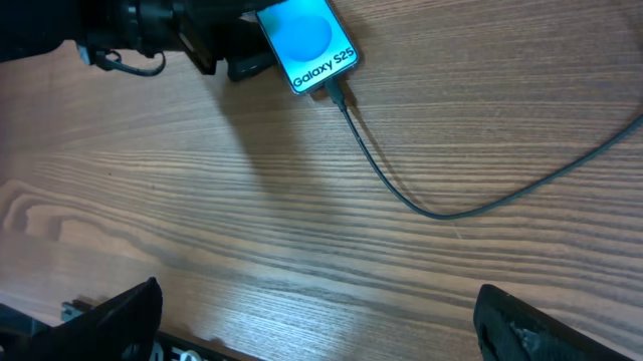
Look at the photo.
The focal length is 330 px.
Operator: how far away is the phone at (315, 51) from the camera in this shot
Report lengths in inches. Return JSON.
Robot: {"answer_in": 12.1}
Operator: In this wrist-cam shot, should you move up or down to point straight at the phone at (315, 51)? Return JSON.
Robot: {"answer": "up"}
